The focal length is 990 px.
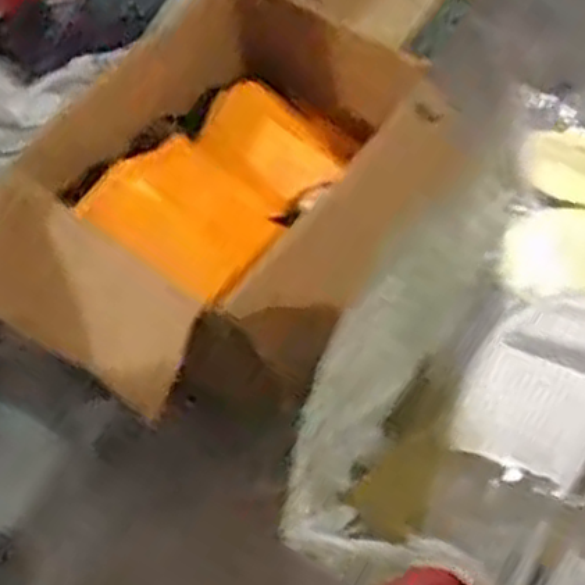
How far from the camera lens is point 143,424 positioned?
151.6cm

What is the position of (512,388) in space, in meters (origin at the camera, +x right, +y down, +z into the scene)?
(0.159, 0.069, 0.703)

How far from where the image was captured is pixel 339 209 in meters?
1.631

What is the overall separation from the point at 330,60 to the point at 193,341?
0.532 meters

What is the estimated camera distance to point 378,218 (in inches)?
66.63

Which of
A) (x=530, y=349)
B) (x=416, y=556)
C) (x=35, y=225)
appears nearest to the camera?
(x=416, y=556)

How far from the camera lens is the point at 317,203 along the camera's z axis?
1.596m

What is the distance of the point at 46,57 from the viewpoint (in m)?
1.747

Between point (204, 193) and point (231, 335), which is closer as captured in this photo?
point (231, 335)

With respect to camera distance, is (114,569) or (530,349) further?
(114,569)

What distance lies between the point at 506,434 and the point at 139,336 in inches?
34.66

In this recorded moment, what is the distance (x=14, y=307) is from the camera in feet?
4.826

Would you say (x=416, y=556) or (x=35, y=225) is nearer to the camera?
(x=416, y=556)

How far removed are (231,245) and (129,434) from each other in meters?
0.333

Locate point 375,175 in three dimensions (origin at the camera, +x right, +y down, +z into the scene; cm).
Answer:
(13.5, -18.4, 160.3)

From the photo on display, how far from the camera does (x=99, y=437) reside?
151.6 cm

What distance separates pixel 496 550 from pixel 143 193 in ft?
3.180

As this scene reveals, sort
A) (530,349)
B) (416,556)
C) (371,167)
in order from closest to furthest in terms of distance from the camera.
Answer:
(416,556) → (530,349) → (371,167)

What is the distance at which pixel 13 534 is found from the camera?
59.81 inches

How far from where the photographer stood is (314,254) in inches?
64.04

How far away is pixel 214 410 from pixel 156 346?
0.131 meters

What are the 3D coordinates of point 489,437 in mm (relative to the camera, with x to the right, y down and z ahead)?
(142, 104, 696)

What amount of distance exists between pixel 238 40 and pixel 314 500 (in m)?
1.191
